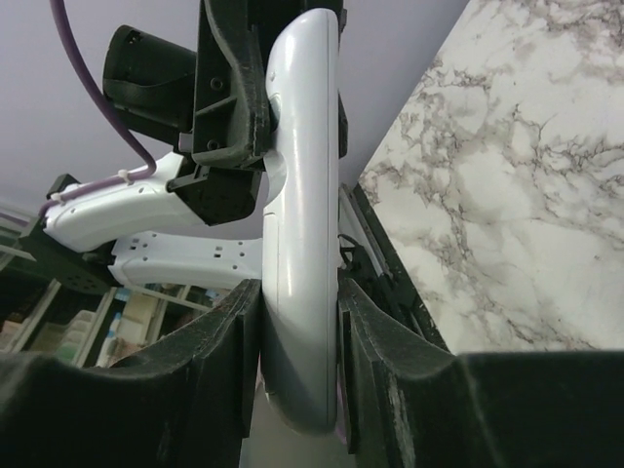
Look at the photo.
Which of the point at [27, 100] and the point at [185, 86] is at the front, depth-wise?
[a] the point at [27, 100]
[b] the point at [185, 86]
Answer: [b]
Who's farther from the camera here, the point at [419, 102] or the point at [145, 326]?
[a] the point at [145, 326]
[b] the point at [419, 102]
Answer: [a]
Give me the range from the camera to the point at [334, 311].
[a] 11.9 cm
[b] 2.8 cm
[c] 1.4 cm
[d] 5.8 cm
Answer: [a]
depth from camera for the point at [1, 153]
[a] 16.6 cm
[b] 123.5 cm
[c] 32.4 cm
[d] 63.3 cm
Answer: [d]
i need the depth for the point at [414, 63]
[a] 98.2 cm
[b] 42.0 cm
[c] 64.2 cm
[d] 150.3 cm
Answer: [c]
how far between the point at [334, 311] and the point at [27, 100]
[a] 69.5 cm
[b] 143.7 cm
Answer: [a]
